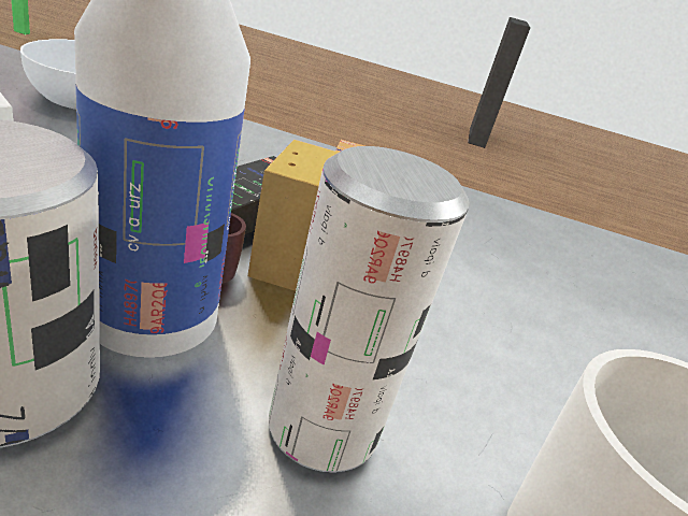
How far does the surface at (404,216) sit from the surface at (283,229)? about 6.6 inches
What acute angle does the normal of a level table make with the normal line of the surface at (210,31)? about 62°
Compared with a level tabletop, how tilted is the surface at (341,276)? about 90°
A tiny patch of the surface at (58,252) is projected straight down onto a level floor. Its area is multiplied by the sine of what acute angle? about 0°
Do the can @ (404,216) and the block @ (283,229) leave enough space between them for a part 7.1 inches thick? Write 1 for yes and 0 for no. 0
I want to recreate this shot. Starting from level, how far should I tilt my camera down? about 30°
